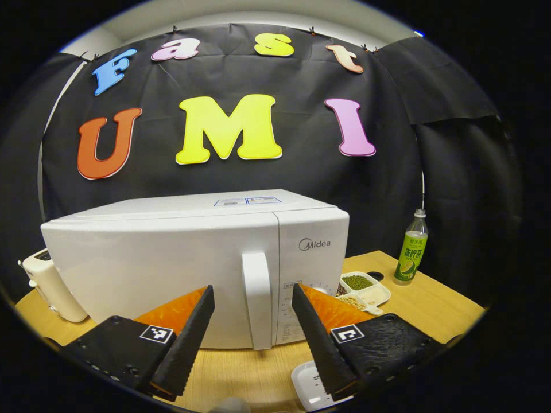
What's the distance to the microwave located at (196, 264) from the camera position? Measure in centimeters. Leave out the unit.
13.7
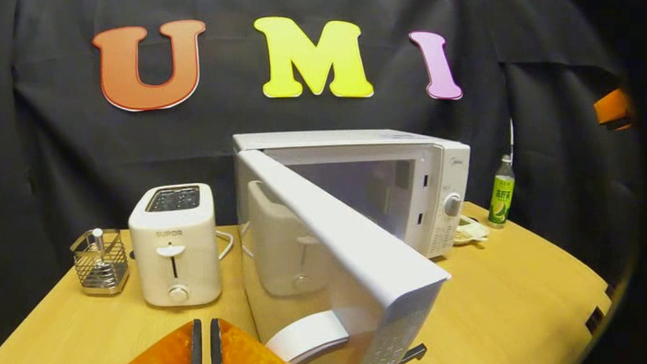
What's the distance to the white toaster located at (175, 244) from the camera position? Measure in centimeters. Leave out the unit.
31.7
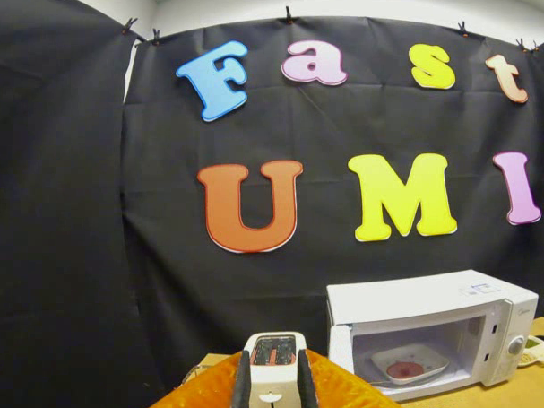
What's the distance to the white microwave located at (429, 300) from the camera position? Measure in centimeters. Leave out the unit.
41.9
